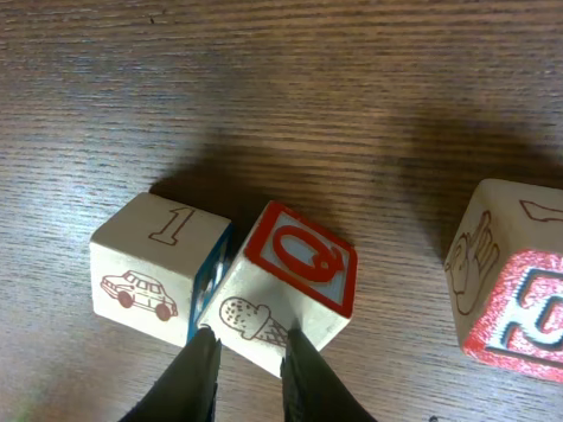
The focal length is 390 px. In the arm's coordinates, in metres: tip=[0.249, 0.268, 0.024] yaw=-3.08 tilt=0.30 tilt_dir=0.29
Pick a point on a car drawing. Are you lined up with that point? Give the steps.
Car drawing: at (136, 289)
Where the gripper would land: (250, 339)
Error right in the image ≈ -0.033 m
Error up in the image ≈ 0.007 m
Image right, in the arm's axes = (cos(yaw), sin(yaw)) = (cos(-3.08), sin(-3.08)) = (-0.998, -0.062)
Image up, in the arm's axes = (-sin(yaw), cos(yaw)) = (0.062, -0.998)
Move = error right × image right + error up × image up = -0.033 × (-0.998, -0.062) + 0.007 × (0.062, -0.998) = (0.033, -0.005) m
Goal = tip + move = (0.249, 0.268) + (0.033, -0.005) = (0.282, 0.263) m
Length of the move = √(0.033² + (-0.005)²) = 0.033 m
Lined up (within 0.02 m)? 0.033 ≥ 0.02, so no
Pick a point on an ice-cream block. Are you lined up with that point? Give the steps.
Ice-cream block: at (287, 286)
Where the gripper would land: (250, 339)
Error right in the image ≈ 0.008 m
Error up in the image ≈ 0.019 m
Image right, in the arm's axes = (cos(yaw), sin(yaw)) = (cos(-3.08), sin(-3.08)) = (-0.998, -0.062)
Image up, in the arm's axes = (-sin(yaw), cos(yaw)) = (0.062, -0.998)
Move = error right × image right + error up × image up = 0.008 × (-0.998, -0.062) + 0.019 × (0.062, -0.998) = (-0.007, -0.019) m
Goal = tip + move = (0.249, 0.268) + (-0.007, -0.019) = (0.242, 0.249) m
Length of the move = √((-0.007)² + (-0.019)²) = 0.02025 m
Lined up (within 0.02 m)? 0.02025 ≥ 0.02, so no
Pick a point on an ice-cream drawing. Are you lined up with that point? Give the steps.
Ice-cream drawing: at (247, 317)
Where the gripper would land: (250, 339)
Error right in the image ≈ -0.002 m
Error up in the image ≈ 0.007 m
Image right, in the arm's axes = (cos(yaw), sin(yaw)) = (cos(-3.08), sin(-3.08)) = (-0.998, -0.062)
Image up, in the arm's axes = (-sin(yaw), cos(yaw)) = (0.062, -0.998)
Move = error right × image right + error up × image up = -0.002 × (-0.998, -0.062) + 0.007 × (0.062, -0.998) = (0.002, -0.007) m
Goal = tip + move = (0.249, 0.268) + (0.002, -0.007) = (0.251, 0.261) m
Length of the move = √(0.002² + (-0.007)²) = 0.007 m
Lined up (within 0.02 m)? 0.007 < 0.02, so yes
